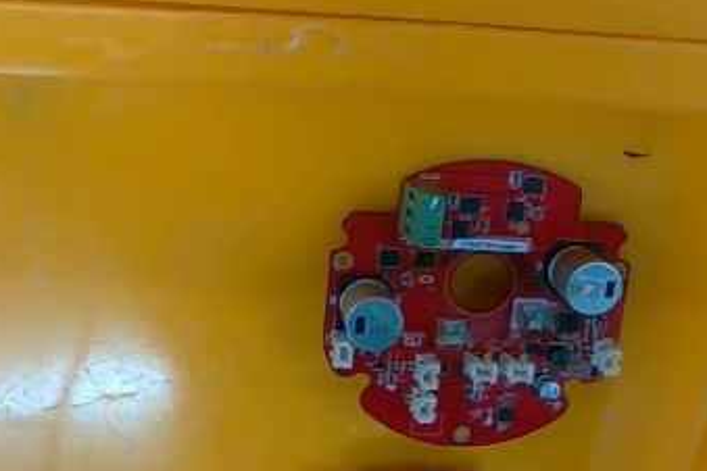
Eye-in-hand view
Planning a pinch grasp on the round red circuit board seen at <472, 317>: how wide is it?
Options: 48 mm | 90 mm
90 mm

